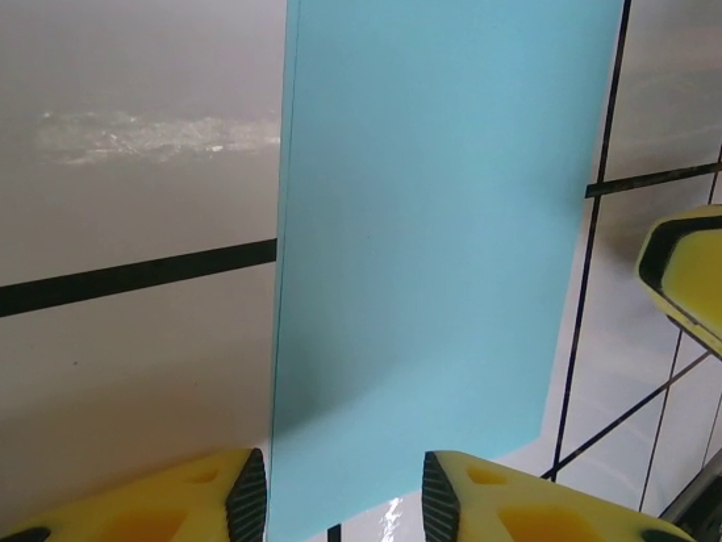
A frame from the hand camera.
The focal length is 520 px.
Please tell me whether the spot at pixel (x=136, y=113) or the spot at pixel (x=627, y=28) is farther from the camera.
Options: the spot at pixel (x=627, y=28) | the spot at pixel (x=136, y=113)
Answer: the spot at pixel (x=627, y=28)
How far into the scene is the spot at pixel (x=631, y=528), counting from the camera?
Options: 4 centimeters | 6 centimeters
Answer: 6 centimeters
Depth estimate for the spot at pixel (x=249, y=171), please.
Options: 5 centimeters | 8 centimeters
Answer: 8 centimeters
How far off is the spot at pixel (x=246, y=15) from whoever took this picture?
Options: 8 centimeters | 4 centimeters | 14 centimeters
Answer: 8 centimeters
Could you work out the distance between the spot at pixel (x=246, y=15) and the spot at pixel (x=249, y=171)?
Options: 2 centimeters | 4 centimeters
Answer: 2 centimeters
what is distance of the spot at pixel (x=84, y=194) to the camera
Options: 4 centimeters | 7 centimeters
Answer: 7 centimeters
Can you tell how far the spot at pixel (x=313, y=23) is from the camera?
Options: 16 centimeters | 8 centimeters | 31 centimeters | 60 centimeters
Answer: 8 centimeters
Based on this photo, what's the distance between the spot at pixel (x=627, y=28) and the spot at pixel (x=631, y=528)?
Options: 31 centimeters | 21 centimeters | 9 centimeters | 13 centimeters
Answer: 13 centimeters
